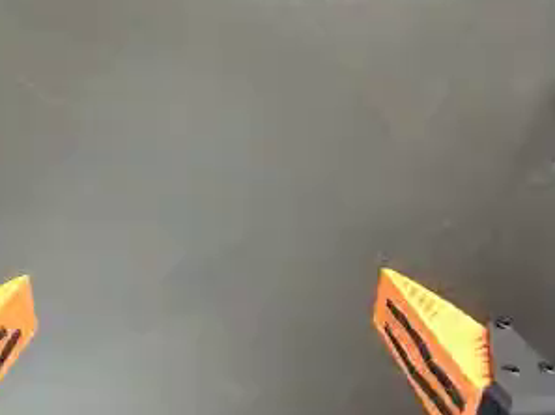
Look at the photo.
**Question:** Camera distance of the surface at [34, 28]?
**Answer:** 19.1 cm.

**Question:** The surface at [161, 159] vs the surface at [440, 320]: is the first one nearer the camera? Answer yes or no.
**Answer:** No.

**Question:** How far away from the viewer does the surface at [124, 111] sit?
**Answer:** 22.3 cm.

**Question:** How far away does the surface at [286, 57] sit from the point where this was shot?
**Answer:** 23.4 cm.

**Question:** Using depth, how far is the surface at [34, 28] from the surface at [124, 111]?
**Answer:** 5.8 cm.

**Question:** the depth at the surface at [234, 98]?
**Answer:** 23.7 cm.

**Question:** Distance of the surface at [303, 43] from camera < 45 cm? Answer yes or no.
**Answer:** Yes.

